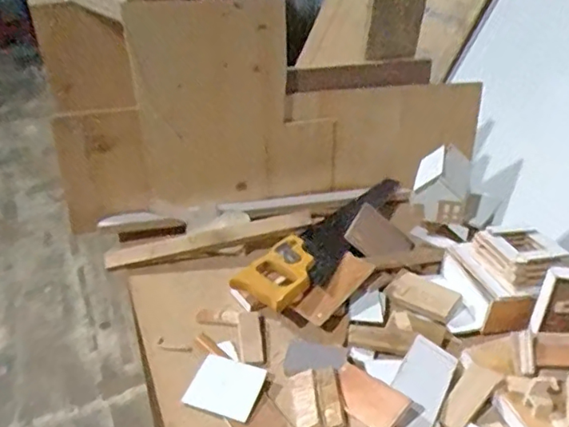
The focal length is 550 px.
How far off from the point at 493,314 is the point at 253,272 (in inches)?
12.61

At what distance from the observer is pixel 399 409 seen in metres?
0.589

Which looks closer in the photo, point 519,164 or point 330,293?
point 330,293

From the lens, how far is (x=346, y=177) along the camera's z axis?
3.257ft

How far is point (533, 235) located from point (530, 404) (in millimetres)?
253

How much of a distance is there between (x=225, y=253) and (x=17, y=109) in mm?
1856

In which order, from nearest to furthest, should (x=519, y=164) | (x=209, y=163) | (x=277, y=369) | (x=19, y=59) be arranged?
(x=277, y=369)
(x=209, y=163)
(x=519, y=164)
(x=19, y=59)

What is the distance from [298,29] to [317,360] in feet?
6.846

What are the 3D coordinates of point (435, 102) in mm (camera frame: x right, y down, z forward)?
(263, -193, 959)

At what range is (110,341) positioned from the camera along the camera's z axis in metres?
1.687

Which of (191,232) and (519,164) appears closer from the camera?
(191,232)

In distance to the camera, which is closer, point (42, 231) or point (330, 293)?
point (330, 293)

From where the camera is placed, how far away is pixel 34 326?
1.729m

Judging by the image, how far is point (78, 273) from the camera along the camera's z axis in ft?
6.096

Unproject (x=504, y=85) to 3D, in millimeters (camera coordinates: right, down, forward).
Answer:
(517, -301, 1290)

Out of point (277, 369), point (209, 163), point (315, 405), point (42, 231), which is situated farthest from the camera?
point (42, 231)

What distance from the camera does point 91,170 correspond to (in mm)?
831

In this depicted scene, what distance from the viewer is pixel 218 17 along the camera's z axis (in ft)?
2.575

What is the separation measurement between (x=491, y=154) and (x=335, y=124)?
0.532m

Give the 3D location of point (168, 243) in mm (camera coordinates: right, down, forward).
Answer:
(-176, 45, 834)

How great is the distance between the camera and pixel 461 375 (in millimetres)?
653

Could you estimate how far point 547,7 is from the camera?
1.233m

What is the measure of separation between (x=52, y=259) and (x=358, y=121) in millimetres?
1337
